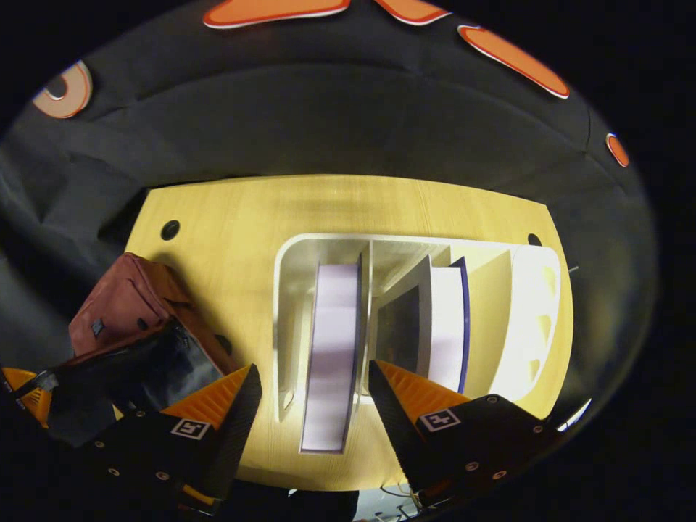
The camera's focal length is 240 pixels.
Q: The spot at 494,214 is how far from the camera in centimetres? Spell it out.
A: Forty-six centimetres
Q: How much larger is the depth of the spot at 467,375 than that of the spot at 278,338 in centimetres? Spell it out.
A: Six centimetres
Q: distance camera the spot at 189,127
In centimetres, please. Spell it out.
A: Twenty-two centimetres
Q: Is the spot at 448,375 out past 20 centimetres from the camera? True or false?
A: False
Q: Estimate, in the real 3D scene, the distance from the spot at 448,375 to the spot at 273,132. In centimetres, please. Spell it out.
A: Thirty-seven centimetres
